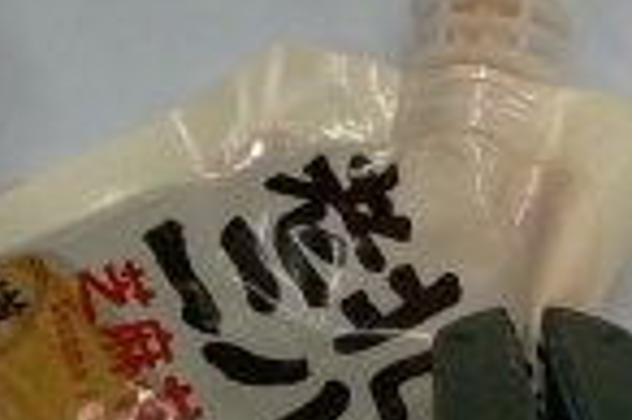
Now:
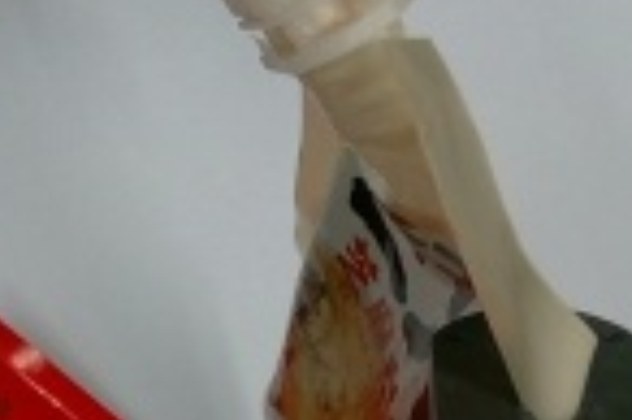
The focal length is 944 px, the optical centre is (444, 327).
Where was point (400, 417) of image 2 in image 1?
moved
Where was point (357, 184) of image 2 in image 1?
moved
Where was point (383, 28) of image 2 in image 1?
moved
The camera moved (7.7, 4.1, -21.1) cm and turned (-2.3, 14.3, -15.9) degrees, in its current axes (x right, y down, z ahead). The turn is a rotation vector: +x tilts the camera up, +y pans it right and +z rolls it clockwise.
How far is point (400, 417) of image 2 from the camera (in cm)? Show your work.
Same point in image 1: it moved, so can't triangulate
Estimated depth ≈ 13.9 cm
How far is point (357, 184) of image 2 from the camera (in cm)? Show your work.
Same point in image 1: it moved, so can't triangulate
Estimated depth ≈ 12.5 cm
